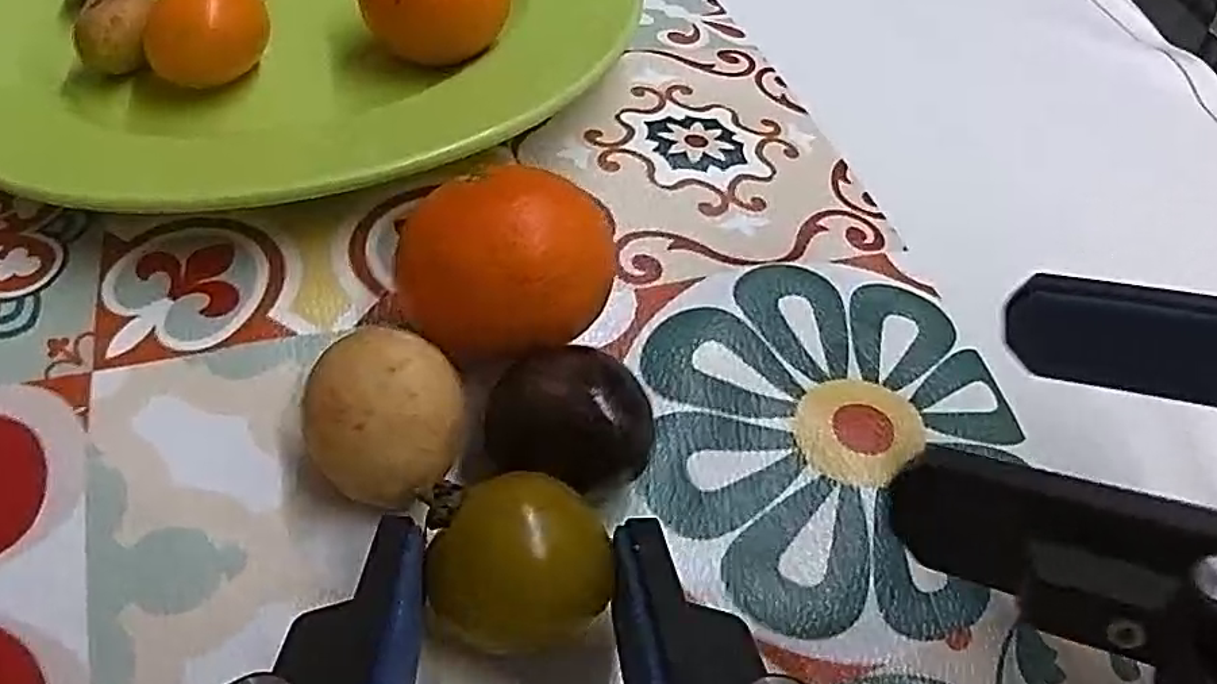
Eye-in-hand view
From the image, the width of the small tan-brown round fruit at (380, 396) is estimated at 2.8 centimeters.
Between the green plate and the small tan-brown round fruit at (380, 396), the one more in the foreground is the small tan-brown round fruit.
